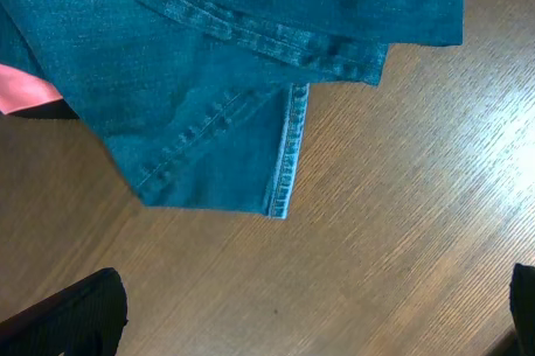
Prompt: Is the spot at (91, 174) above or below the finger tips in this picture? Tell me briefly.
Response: The spot at (91, 174) appears above the finger tips in the picture.

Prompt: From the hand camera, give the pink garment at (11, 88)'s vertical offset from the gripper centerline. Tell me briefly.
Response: Jog 1.0 cm up.

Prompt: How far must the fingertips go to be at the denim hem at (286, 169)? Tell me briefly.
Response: Looks like 19.3 cm.

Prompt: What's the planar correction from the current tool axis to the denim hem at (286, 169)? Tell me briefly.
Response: Shift 1.5 cm left and 6.0 cm down.

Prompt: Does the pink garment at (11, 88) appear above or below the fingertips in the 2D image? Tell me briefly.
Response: The pink garment at (11, 88) appears above the fingertips in the 2D image.

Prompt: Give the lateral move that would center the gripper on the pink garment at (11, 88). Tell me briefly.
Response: 18.5 cm left, more or less.

